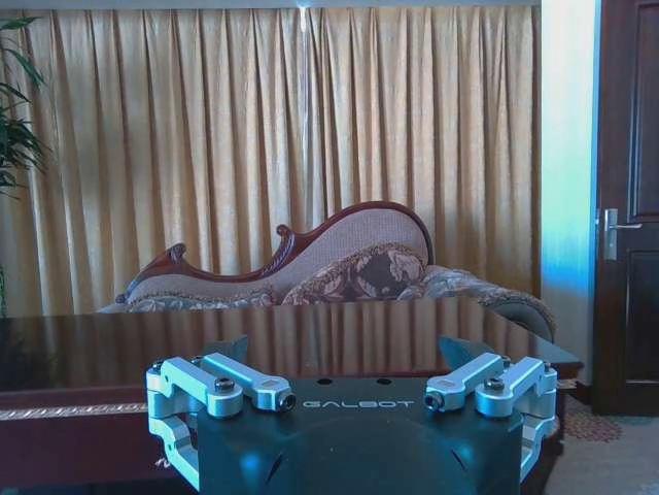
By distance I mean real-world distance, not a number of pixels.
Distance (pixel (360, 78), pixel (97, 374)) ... 2.56m
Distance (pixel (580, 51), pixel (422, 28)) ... 1.05m
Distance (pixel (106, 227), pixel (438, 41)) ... 2.56m
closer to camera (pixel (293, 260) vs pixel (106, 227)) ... pixel (293, 260)
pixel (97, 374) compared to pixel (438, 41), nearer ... pixel (97, 374)
